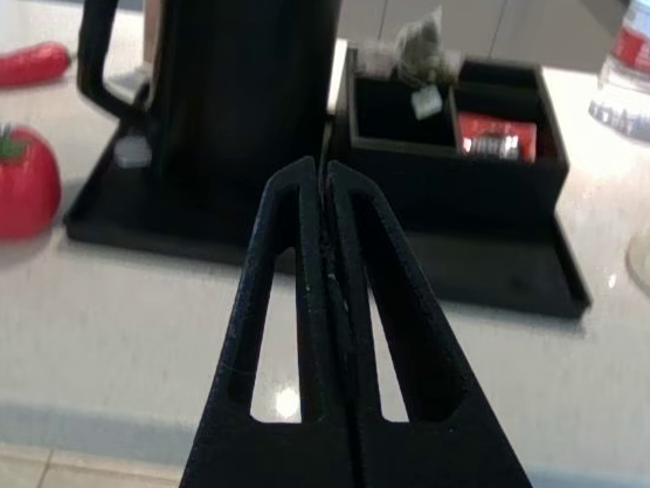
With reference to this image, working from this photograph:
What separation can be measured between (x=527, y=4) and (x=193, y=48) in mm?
1654

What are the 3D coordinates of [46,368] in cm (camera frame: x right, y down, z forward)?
(-15.5, 6.9, 40.9)

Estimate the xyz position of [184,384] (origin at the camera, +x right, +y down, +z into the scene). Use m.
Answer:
(-0.079, 0.079, 0.418)

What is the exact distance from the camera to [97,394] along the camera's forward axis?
0.40m

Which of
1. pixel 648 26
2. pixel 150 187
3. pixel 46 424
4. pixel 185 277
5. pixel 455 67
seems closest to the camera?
pixel 46 424

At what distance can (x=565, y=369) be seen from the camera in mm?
487

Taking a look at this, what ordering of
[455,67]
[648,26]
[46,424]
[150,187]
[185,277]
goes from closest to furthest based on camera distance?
[46,424]
[185,277]
[150,187]
[455,67]
[648,26]

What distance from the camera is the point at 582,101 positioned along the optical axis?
83.9 cm

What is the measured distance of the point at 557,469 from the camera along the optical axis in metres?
0.42

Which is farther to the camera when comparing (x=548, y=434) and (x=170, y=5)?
(x=170, y=5)

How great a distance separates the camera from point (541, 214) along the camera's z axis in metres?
0.60

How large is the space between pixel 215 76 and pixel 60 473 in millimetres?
1037

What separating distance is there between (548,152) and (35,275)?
1.287ft

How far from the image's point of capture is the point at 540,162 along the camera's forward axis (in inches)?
22.63

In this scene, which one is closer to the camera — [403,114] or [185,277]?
[185,277]

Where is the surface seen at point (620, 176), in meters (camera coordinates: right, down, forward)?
(0.265, -0.061, 0.709)

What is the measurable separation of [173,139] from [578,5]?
4.514ft

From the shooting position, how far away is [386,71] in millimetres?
629

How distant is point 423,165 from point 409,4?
1609mm

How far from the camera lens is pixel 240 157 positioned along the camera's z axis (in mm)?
547

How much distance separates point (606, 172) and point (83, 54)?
471 mm

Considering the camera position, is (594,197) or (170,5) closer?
(170,5)

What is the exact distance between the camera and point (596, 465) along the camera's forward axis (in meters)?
0.43
